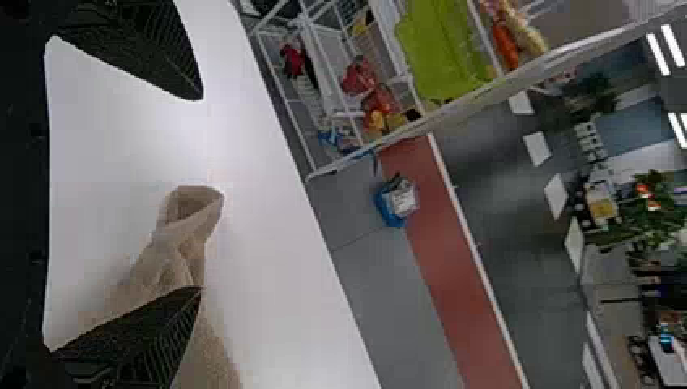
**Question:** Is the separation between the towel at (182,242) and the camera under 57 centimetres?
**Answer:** yes

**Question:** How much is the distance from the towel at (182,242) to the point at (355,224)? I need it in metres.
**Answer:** about 1.53 metres

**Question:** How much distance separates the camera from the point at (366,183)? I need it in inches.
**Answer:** about 79 inches

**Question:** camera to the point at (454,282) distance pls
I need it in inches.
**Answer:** about 95 inches

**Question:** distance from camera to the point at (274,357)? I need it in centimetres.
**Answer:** about 35 centimetres

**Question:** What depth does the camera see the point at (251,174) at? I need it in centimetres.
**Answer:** about 40 centimetres

